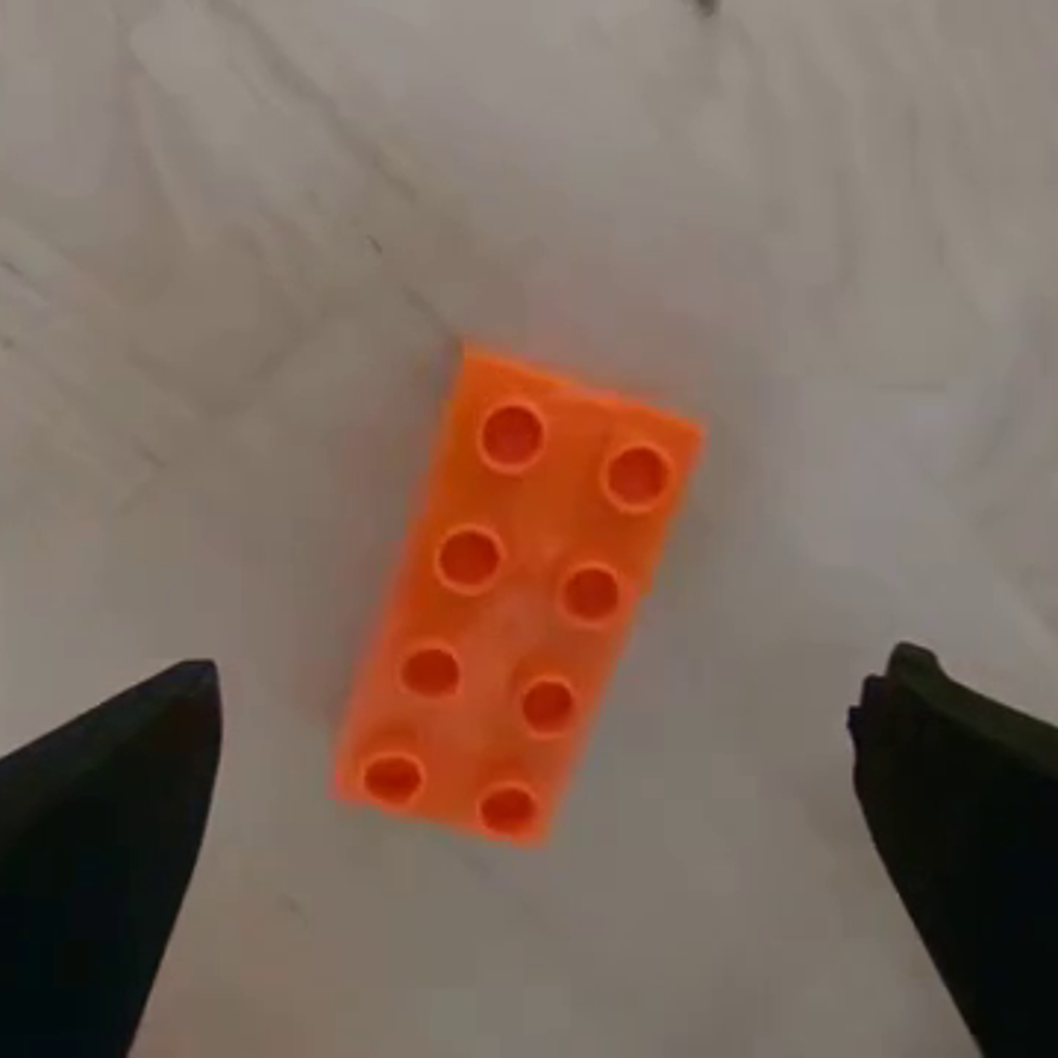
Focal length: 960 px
What's the biggest dimension of the orange block seen at column 515, row 636? No need to be exact. Answer in a sentence.
The real-world length of the orange block seen at column 515, row 636 comes to approximately 2 inches.
What width must the gripper clear to close on the orange block seen at column 515, row 636? No need to be exact. Answer in a sentence.
The width across the orange block seen at column 515, row 636 works out to 1 inch.
What is the distance between the camera and the orange block seen at column 515, row 636? No need to be exact. Answer in a sentence.
In this image, the depth of the orange block seen at column 515, row 636 is roughly 5 inches.
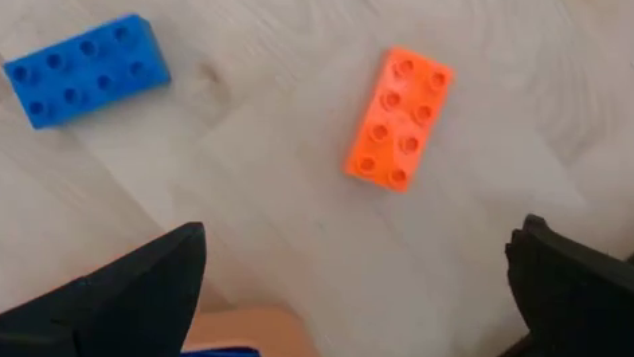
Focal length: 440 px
What is the distance between the camera and the blue block seen at column 86, row 69? No need to be exact. Answer in a sentence.
In this image, the depth of the blue block seen at column 86, row 69 is roughly 7 inches.
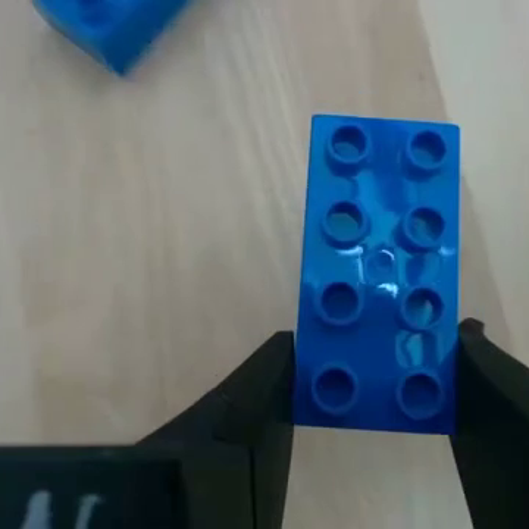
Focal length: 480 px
What is the distance between the camera and the blue block seen at column 382, row 272? No need to be exact. Answer in a sentence.
In this image, the depth of the blue block seen at column 382, row 272 is roughly 4 inches.
